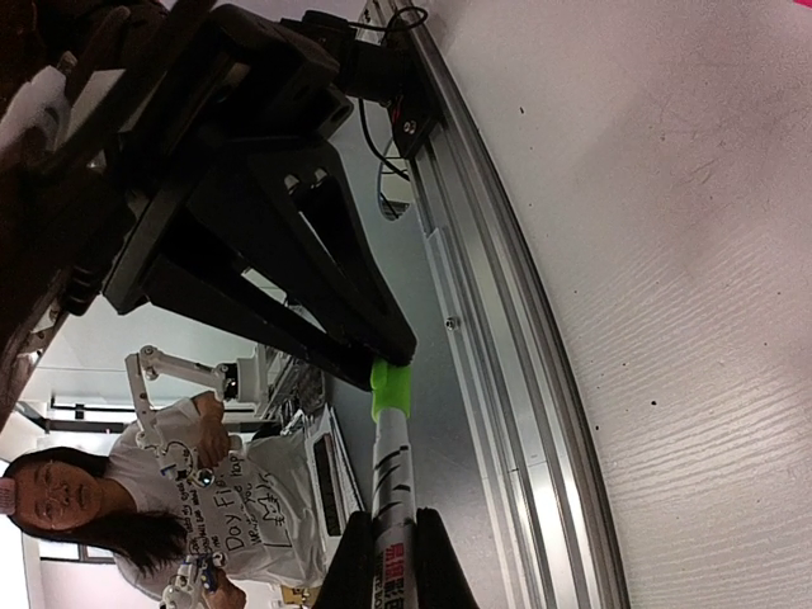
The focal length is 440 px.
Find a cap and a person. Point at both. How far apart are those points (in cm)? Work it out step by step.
Cap: pixel (391, 388), depth ≈ 12.7 cm
Person: pixel (190, 495), depth ≈ 82.7 cm
Offset in the image plane ≈ 59.5 cm
Depth offset = 82.7 - 12.7 = 70.0 cm
Distance = √(offset in the image plane² + depth offset²) = √(59.5² + 70.0²) = 91.9 cm
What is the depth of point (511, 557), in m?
0.264
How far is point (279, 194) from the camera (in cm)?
10.6
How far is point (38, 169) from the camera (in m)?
0.052
